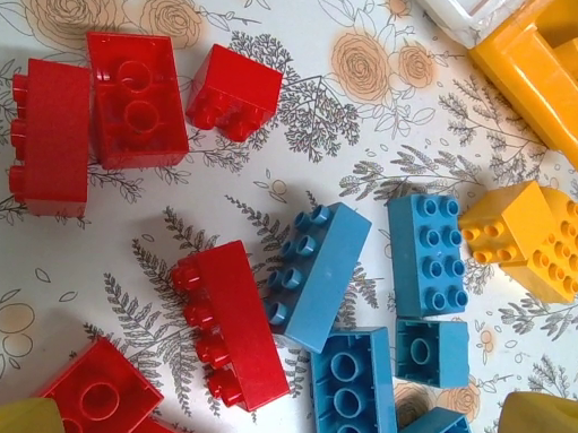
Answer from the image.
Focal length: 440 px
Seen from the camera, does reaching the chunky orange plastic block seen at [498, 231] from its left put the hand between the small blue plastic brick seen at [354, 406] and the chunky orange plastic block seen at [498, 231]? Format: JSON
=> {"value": "yes"}
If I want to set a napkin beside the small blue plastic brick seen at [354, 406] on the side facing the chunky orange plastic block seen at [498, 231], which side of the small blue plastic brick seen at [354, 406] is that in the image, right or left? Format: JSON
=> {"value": "right"}
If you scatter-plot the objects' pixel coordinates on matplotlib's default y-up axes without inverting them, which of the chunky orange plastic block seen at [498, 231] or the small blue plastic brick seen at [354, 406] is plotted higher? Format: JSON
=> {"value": "the small blue plastic brick"}
